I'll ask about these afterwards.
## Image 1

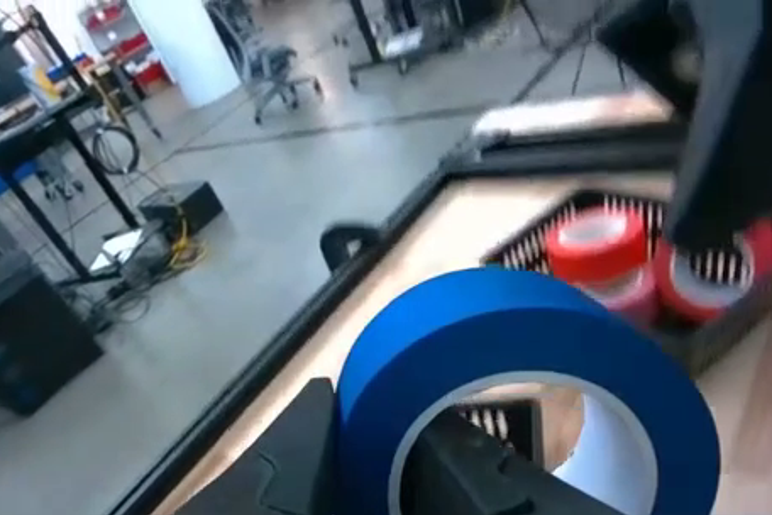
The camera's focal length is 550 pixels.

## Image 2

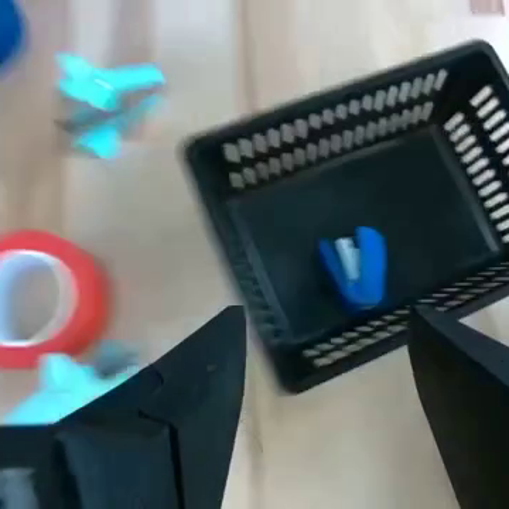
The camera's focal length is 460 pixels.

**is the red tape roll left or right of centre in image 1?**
Right

